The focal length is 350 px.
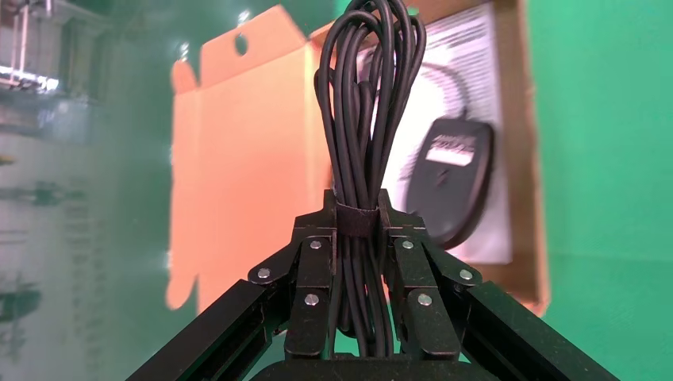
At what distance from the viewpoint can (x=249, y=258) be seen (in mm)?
400

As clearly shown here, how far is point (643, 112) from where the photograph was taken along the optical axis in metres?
0.210

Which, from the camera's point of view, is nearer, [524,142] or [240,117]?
[524,142]

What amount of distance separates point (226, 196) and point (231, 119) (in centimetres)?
9.9

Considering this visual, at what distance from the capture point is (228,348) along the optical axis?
90mm

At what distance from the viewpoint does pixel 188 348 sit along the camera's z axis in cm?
8.0

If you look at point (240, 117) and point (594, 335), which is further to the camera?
point (240, 117)

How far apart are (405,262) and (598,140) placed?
0.194m

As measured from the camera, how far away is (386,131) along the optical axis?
0.145 metres

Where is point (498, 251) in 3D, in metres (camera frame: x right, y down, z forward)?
(0.119, 0.042, 0.256)

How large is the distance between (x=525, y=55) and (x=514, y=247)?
139mm

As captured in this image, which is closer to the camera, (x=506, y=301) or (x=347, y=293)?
(x=506, y=301)

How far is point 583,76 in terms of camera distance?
228 mm

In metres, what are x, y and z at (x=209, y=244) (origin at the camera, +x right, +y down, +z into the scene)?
(-0.165, 0.065, 0.443)

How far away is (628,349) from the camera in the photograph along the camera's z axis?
0.211 metres

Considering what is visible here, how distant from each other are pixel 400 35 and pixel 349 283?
106 mm

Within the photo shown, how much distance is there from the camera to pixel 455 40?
10.96 inches

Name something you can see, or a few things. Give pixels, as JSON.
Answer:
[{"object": "data cable", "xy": [367, 127]}]
